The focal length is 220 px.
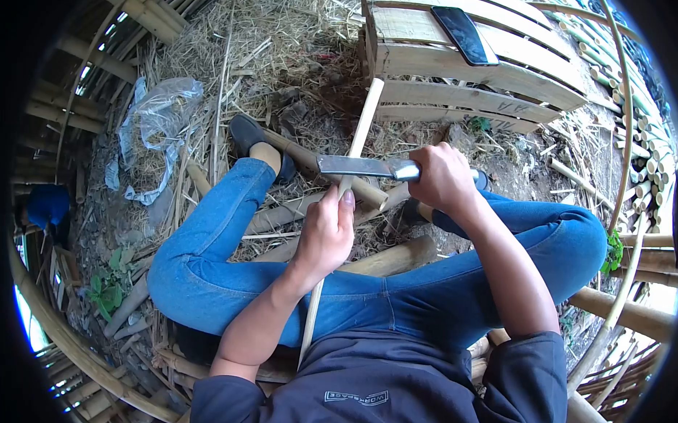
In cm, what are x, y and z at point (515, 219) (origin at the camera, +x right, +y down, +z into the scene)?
(31.6, 1.1, 31.0)

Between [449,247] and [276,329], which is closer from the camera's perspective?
[276,329]

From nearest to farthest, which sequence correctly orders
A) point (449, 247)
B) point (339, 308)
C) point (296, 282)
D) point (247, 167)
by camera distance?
point (296, 282) < point (339, 308) < point (247, 167) < point (449, 247)

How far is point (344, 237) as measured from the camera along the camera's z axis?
0.269 metres

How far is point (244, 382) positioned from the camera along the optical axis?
0.745ft

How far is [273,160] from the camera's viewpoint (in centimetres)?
55.9

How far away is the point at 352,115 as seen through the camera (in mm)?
631

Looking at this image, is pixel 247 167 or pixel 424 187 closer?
pixel 424 187

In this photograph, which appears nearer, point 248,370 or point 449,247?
point 248,370

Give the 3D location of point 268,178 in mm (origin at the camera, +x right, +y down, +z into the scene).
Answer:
(-177, -84, 534)

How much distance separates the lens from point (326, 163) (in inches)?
9.94

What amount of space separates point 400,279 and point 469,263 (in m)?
0.135

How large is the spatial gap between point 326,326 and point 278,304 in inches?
5.74

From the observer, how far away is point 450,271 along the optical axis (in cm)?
34.8

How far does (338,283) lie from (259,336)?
0.180 m

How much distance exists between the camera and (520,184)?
0.595 meters

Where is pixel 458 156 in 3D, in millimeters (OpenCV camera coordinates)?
(166, -79, 274)

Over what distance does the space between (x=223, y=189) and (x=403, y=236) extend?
0.477 meters

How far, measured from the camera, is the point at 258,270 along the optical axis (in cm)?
36.1

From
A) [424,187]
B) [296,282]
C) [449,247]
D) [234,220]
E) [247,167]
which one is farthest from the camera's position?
[449,247]

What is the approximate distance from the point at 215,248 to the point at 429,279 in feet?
1.329

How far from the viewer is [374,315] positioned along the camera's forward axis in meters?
0.365

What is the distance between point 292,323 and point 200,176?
21.43 inches
